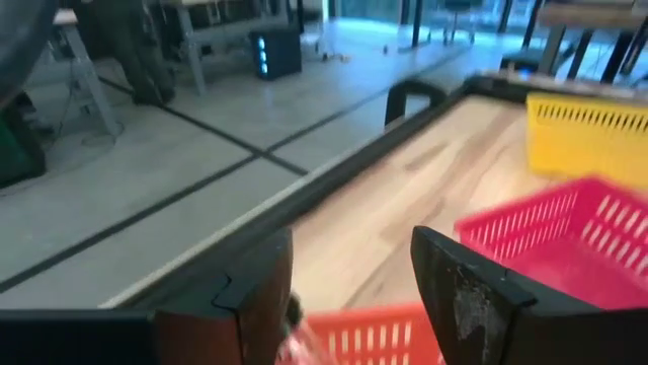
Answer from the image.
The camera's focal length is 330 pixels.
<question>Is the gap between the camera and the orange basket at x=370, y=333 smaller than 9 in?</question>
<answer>yes</answer>
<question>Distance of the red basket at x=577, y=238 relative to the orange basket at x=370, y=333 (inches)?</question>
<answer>9 in</answer>
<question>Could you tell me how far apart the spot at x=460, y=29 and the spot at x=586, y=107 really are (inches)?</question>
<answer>183 in</answer>
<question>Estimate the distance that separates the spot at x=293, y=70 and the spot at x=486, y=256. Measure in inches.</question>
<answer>146 in</answer>
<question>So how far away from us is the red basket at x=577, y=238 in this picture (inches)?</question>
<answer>11 in</answer>
